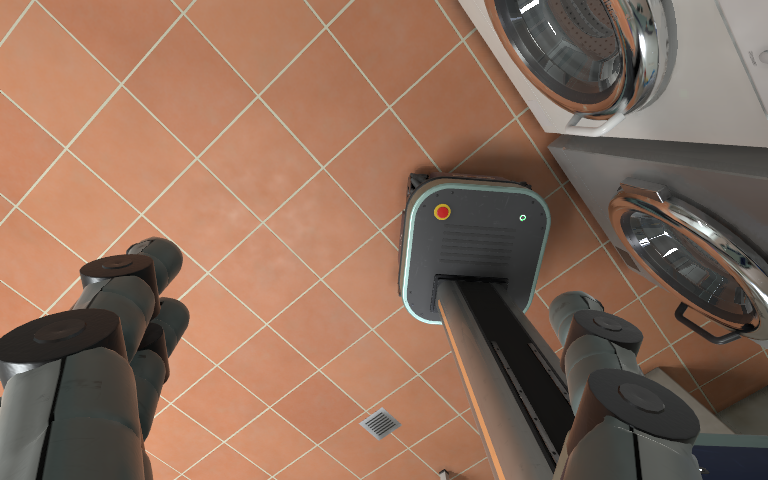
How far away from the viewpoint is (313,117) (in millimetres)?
1132

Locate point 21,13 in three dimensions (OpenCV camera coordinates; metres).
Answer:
(-1.070, -0.669, 1.016)

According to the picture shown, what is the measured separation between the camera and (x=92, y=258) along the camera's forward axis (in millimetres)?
1269

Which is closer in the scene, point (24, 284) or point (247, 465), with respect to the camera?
point (24, 284)

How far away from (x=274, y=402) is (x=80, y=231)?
0.998 meters

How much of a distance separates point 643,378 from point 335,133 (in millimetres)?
1159

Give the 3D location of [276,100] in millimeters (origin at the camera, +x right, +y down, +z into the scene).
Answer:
(-347, -451, 1112)

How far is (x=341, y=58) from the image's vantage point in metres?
1.077

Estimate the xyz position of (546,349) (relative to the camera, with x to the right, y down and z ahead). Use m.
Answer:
(0.350, 0.236, 0.742)

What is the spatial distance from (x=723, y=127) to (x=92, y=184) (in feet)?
5.455

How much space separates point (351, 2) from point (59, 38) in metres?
0.888

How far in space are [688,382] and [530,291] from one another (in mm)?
1112

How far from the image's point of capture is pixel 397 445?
5.280 ft

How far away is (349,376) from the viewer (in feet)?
4.834

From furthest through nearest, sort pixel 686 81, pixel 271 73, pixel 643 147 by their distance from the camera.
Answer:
pixel 271 73, pixel 643 147, pixel 686 81

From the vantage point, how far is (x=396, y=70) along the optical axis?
3.586 feet

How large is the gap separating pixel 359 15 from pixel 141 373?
3.903ft

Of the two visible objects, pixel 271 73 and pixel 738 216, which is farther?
pixel 271 73

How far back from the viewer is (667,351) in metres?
1.477

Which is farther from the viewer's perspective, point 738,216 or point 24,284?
point 24,284

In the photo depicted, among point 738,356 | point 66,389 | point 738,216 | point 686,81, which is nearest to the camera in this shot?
point 66,389

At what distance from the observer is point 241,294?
52.51 inches

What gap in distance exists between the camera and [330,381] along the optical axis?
4.854 feet
